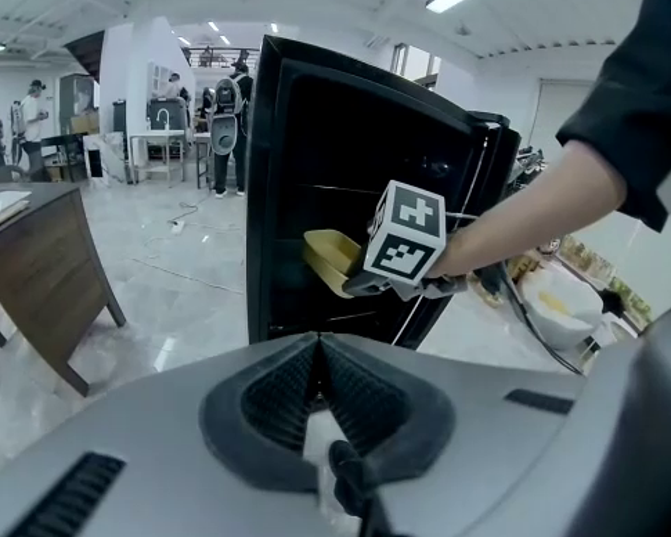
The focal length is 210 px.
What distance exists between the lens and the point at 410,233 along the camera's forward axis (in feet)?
0.619

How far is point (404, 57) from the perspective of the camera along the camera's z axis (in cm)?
398.5

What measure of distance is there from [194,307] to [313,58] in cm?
127.2

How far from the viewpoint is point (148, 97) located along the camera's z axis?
1.814 meters

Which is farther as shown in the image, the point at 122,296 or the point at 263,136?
the point at 122,296

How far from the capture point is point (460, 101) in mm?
2817

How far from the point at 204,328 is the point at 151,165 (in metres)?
3.209

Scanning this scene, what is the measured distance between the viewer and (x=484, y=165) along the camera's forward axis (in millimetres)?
292

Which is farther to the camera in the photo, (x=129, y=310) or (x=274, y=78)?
(x=129, y=310)

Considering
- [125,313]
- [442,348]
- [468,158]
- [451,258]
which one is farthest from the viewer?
[442,348]

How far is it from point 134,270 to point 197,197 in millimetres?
1519

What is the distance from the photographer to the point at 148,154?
2288 mm

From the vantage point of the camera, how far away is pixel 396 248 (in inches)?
7.95

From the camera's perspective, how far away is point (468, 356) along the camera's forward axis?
1215 millimetres

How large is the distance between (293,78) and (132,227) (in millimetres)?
2257

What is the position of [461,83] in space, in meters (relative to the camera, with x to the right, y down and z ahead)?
(2.444, -3.219, 2.658)

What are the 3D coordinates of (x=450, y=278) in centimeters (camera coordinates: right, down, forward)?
(15.1, 1.7, 26.5)

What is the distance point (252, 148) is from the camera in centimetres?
17.8

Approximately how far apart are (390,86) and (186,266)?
1.573m

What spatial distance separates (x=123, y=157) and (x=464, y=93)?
580.0 cm

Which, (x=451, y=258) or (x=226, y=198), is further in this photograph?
(x=226, y=198)

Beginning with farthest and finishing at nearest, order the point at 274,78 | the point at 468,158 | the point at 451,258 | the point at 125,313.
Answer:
the point at 125,313, the point at 468,158, the point at 451,258, the point at 274,78

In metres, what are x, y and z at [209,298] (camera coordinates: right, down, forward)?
(-0.745, 0.200, 1.130)
